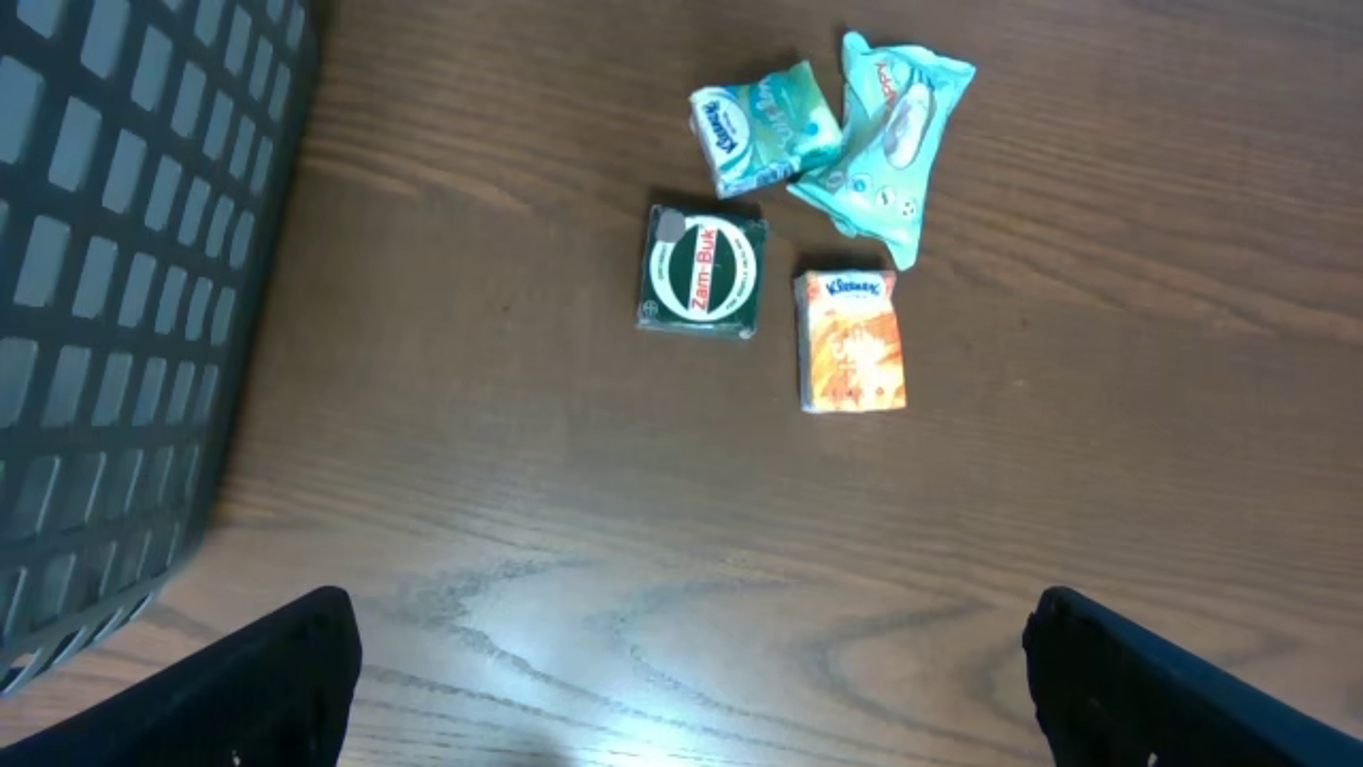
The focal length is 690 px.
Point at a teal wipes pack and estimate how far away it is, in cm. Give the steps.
Position in the image: (906, 84)
Endpoints: (849, 235), (914, 48)
Size in the image = √((914 − 849)² + (235 − 48)²) = 198 px
Physical size ≈ 11.1 cm
Depth = focal length × physical size / size in the image = 690 × 11.1 / 198 = 38.7 cm
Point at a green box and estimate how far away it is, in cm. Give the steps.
Position in the image: (708, 246)
Endpoints: (694, 333), (709, 214)
Size in the image = √((709 − 694)² + (333 − 214)²) = 120 px
Physical size ≈ 6.2 cm
Depth = focal length × physical size / size in the image = 690 × 6.2 / 120 = 35.6 cm
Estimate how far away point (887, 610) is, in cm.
38.2
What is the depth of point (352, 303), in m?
0.37
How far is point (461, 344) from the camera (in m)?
0.37
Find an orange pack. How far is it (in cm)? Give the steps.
Position in the image: (848, 327)
Endpoints: (845, 271), (854, 409)
Size in the image = √((854 − 845)² + (409 − 271)²) = 138 px
Physical size ≈ 7.2 cm
Depth = focal length × physical size / size in the image = 690 × 7.2 / 138 = 36.0 cm
